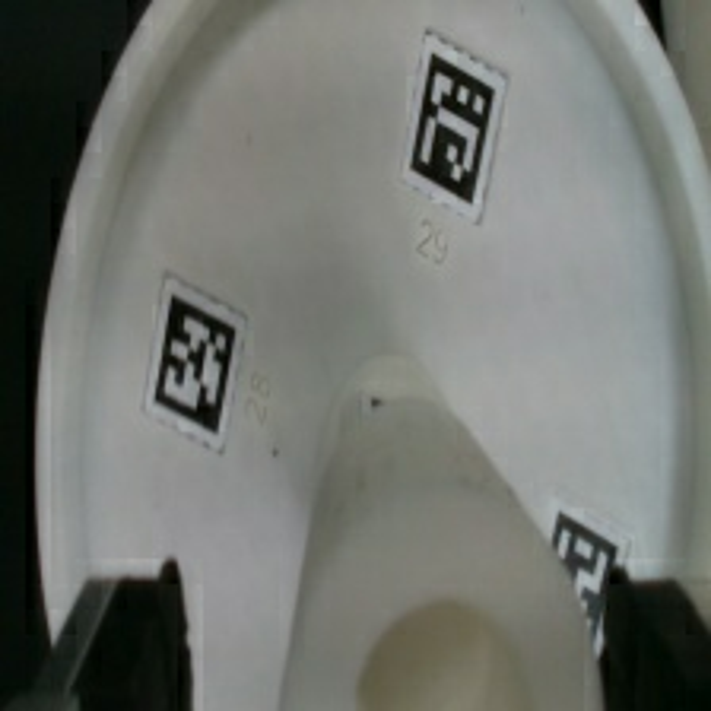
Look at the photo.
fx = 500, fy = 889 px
what is distance of the spot at pixel (138, 157) to the camera
A rough figure will do. 150 mm
Quick one: depth of the spot at pixel (71, 595)? A rough figure will do. 148 mm
Estimate the camera's range to the spot at pixel (233, 423). A rough figure will do. 155 mm
What depth does the camera see the spot at pixel (245, 303) at? A rough figure will do. 153 mm
How far does the spot at pixel (353, 112) sit from the spot at pixel (233, 423)? A rough figure will do. 65 mm
